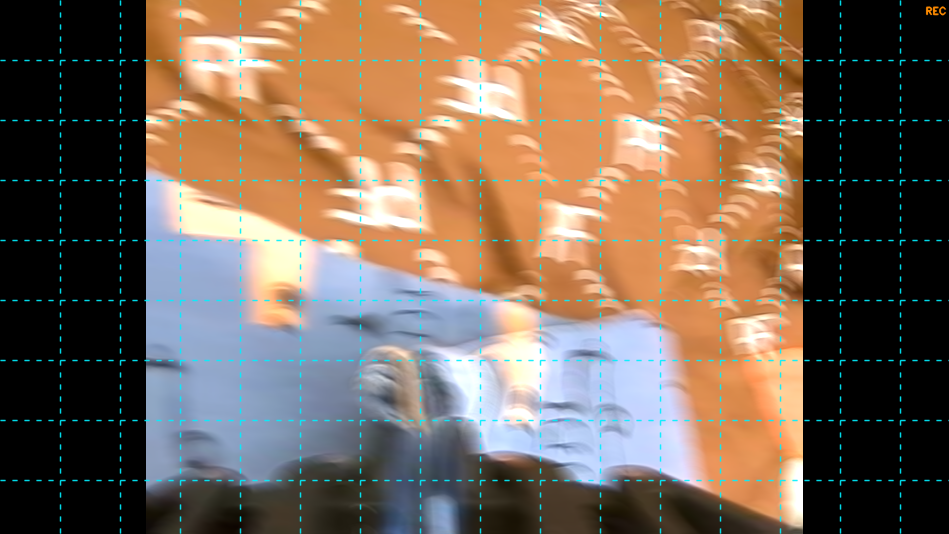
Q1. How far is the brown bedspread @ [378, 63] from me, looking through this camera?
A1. 8.4 inches

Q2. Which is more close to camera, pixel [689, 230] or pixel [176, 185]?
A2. pixel [176, 185]

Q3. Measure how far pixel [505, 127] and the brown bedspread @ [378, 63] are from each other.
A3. 2.3 inches

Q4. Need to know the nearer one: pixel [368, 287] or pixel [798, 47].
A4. pixel [368, 287]

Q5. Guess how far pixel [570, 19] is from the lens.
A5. 11.9 inches

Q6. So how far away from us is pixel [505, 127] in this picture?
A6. 9.2 inches

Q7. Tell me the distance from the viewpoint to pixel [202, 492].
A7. 3.1 inches

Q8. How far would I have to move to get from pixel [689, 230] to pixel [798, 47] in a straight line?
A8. 7.6 inches

